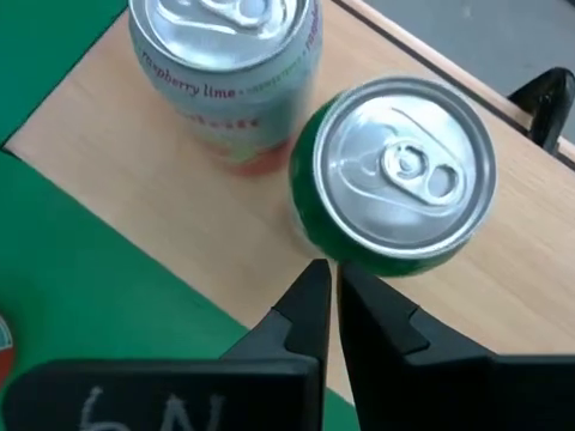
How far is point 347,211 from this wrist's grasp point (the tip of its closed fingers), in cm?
1.9

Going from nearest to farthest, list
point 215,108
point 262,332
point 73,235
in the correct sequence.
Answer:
point 262,332 < point 215,108 < point 73,235

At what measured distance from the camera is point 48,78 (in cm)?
28.5

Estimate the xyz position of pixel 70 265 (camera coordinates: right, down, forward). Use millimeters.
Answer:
(-148, 34, 271)

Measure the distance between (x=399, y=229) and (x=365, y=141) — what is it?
0.088ft

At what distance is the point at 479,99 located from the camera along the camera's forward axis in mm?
270

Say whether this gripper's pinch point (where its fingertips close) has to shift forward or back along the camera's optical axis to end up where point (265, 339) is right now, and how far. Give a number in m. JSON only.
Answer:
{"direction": "back", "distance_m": 0.046}

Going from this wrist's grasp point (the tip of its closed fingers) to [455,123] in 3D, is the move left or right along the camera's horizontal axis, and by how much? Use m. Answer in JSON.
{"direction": "right", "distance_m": 0.035}

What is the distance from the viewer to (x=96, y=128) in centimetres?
23.5

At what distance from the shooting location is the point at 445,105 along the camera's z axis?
0.370 ft

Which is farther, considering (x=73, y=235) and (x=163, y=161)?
(x=73, y=235)

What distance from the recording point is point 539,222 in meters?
0.23

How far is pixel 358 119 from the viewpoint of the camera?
0.367 ft

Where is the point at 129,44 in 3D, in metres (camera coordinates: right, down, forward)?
(-0.097, -0.106, 0.242)

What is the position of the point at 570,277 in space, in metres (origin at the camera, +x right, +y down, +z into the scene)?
(0.174, 0.038, 0.230)

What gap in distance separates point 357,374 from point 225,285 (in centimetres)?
15.2

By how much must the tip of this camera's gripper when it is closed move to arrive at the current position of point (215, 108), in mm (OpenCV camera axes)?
(-39, -52, 18)

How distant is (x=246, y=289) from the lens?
22.7cm

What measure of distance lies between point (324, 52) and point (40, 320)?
0.26 meters

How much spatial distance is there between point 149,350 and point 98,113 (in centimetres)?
15.6

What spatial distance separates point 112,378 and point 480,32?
4.643 ft

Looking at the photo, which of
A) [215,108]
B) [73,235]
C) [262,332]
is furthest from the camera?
[73,235]

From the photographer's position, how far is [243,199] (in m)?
0.23

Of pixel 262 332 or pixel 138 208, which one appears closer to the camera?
pixel 262 332

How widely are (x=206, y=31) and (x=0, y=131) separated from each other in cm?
24.6

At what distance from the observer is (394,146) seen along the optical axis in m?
0.11

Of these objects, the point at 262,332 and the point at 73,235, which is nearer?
the point at 262,332
